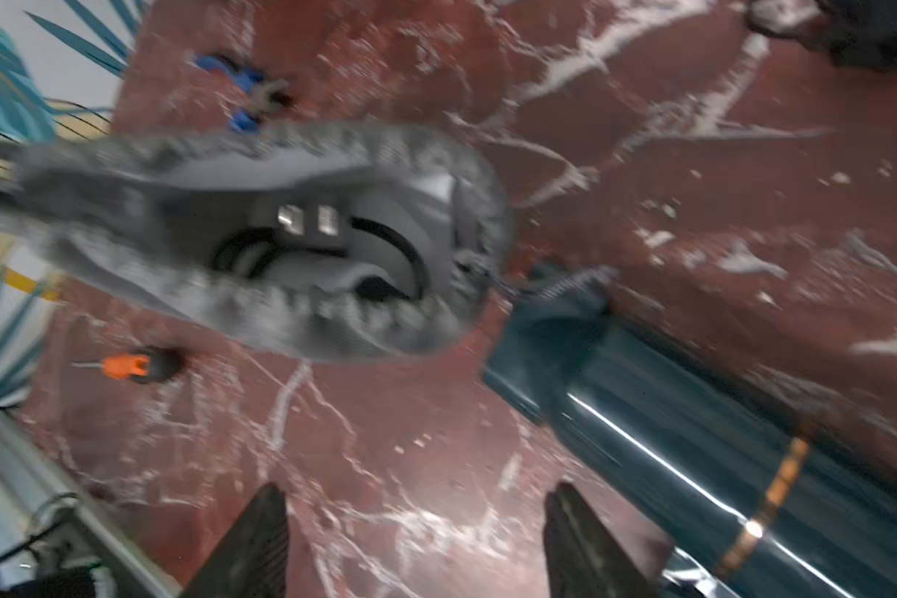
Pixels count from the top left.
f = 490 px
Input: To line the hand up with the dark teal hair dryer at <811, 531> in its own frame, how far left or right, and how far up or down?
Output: Right: 12.6 cm; down: 6.3 cm
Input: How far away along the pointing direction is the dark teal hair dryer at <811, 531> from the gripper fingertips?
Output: 3.8 cm
